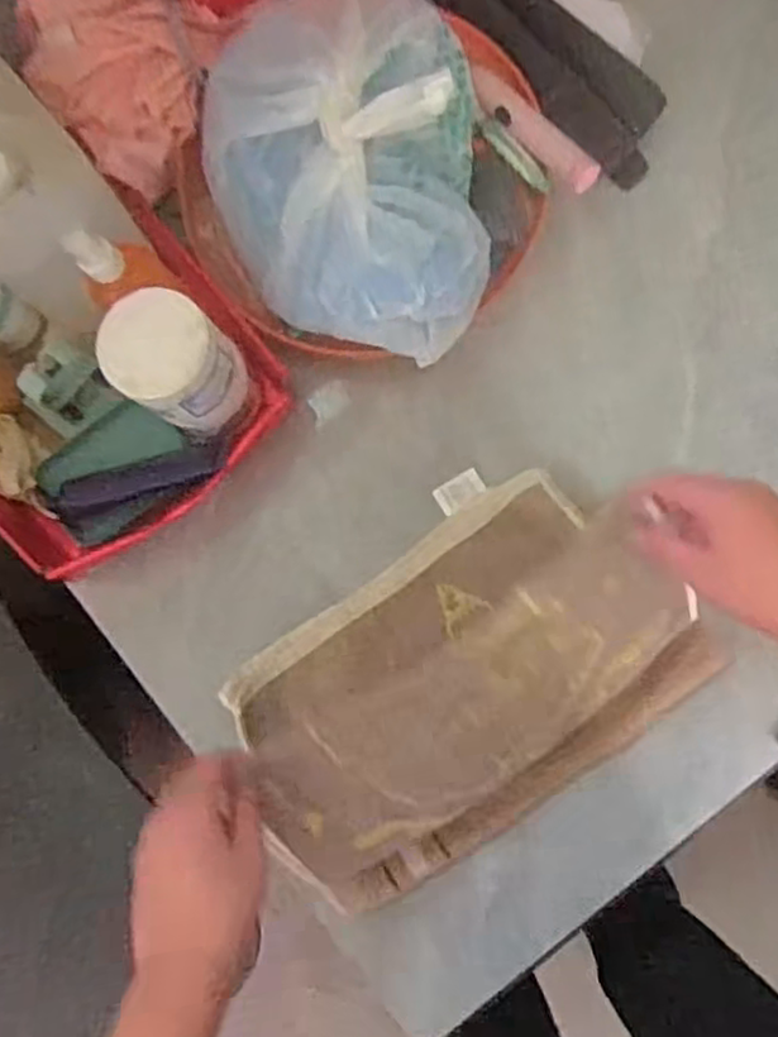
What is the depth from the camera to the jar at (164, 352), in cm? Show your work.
Edge pixels: (113, 305), (230, 422)
Physical size across the line of sight ≈ 12.1 cm
Size in pixels = √((230 - 113)² + (422 - 305)²) = 165 px
Focal length ≈ 860 px
Distance = focal length × physical size / size in pixels = 860 × 12.1 / 165 = 63.1 cm
